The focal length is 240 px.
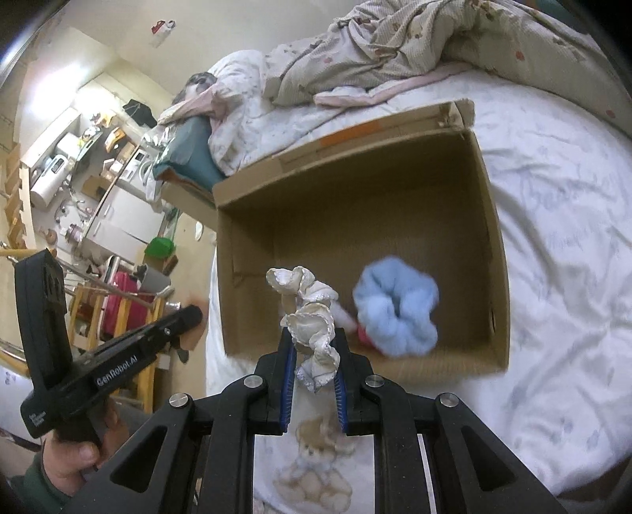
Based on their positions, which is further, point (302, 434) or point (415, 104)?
point (415, 104)

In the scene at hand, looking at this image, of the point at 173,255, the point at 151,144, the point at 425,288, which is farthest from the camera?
the point at 173,255

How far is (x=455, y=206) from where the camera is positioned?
230 millimetres

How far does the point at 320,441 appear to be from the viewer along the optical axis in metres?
0.244

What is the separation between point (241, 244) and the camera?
30.4 cm

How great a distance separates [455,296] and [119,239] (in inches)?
108.40

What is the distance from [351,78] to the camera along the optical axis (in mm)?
503

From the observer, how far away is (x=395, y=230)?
0.877ft

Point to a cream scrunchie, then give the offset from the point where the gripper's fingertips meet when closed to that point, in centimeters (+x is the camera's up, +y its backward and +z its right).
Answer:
(311, 320), offset (1.5, 2.0, -0.2)

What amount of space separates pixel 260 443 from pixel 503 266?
0.357 m

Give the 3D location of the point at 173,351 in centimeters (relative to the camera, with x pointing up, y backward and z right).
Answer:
(-50.4, -133.9, -91.3)

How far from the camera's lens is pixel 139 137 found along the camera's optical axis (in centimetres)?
209.2

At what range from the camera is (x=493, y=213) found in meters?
0.131

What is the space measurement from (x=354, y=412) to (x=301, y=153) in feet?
1.319

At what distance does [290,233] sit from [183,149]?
0.447 metres

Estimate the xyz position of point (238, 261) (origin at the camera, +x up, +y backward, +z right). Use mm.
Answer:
(16, -298, -96)

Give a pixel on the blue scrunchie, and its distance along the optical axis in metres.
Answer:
(395,308), 0.216 metres

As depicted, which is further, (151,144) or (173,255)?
(173,255)

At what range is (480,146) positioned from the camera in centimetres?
26.6
